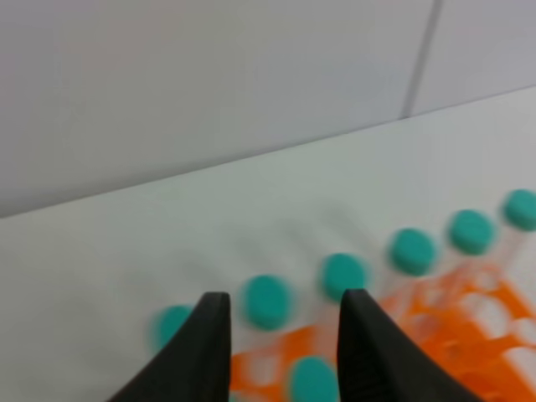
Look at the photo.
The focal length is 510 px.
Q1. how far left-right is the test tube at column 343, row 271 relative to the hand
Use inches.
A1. right: 1.1

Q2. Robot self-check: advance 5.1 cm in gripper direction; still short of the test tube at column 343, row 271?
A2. yep

